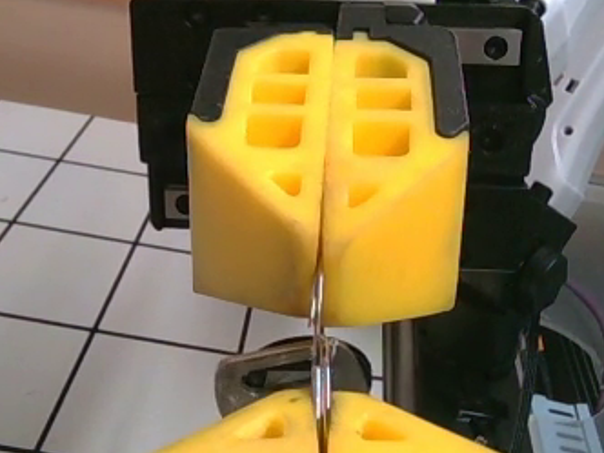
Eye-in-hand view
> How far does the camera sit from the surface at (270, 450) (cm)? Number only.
7.7
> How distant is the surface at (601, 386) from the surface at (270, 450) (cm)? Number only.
49.6
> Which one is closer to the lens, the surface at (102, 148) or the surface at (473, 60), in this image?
surface at (473, 60)
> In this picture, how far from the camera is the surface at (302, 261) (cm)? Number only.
10.7
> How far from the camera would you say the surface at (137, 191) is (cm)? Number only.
63.3
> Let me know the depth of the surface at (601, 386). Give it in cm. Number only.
51.5
